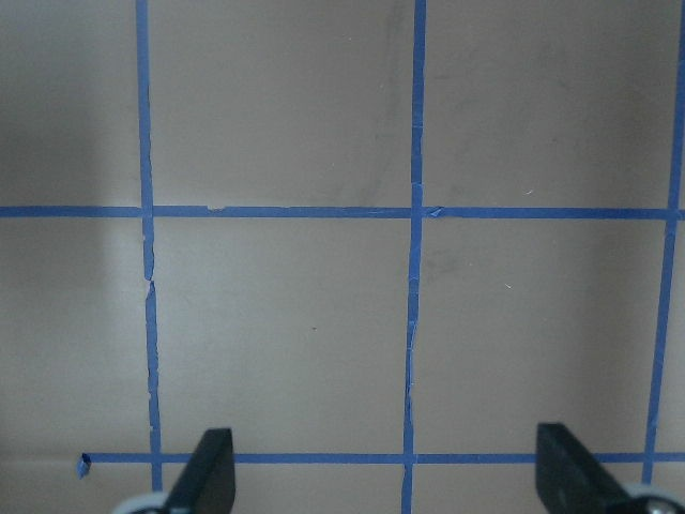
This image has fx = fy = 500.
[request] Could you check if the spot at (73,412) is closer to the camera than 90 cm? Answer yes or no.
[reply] yes
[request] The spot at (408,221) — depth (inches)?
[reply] approx. 17.9 in
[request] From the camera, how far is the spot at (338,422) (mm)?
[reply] approx. 481 mm
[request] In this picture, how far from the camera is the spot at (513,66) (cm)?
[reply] approx. 43.6 cm
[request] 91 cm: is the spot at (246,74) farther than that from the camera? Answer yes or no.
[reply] no
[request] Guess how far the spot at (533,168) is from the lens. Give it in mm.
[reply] approx. 448 mm
